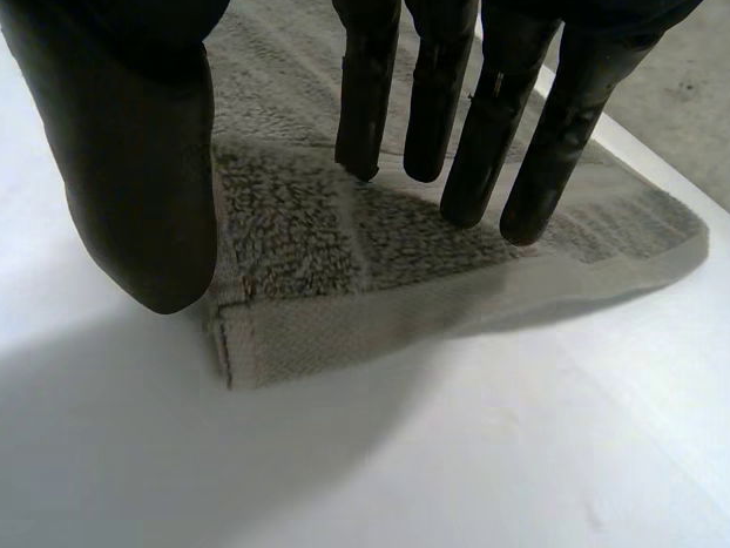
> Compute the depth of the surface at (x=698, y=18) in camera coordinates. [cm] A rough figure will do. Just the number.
54
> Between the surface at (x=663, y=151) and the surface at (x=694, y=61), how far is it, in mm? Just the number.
107
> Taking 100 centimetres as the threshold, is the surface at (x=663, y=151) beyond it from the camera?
no
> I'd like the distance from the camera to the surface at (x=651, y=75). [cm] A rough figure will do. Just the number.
58
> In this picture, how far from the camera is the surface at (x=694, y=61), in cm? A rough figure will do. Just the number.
55
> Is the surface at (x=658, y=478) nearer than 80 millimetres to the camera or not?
no
